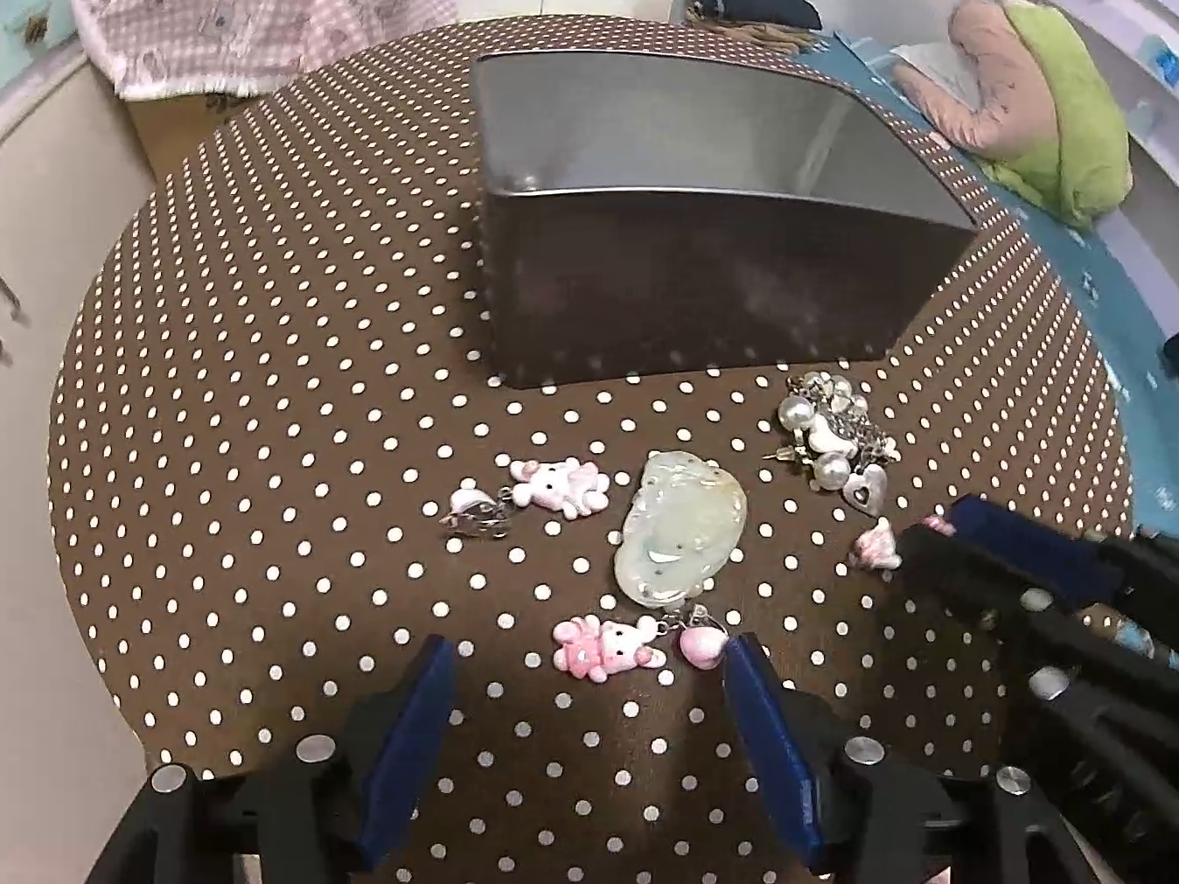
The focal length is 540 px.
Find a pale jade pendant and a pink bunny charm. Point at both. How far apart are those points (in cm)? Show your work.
Pale jade pendant: pixel (681, 535), depth ≈ 13.4 cm
Pink bunny charm: pixel (608, 647), depth ≈ 12.4 cm
Offset in the image plane ≈ 3.2 cm
Depth offset = 13.4 - 12.4 = 1.0 cm
Straight-line distance = sqrt(offset in the image plane^2 + depth offset^2) = sqrt(3.2^2 + 1.0^2) = 3.4 cm
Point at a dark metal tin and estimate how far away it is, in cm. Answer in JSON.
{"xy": [708, 273], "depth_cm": 12.5}
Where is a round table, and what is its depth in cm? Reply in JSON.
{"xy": [261, 413], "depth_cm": 14.6}
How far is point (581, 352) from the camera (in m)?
0.147
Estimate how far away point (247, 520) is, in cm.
13.2
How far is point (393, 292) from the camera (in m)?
0.168
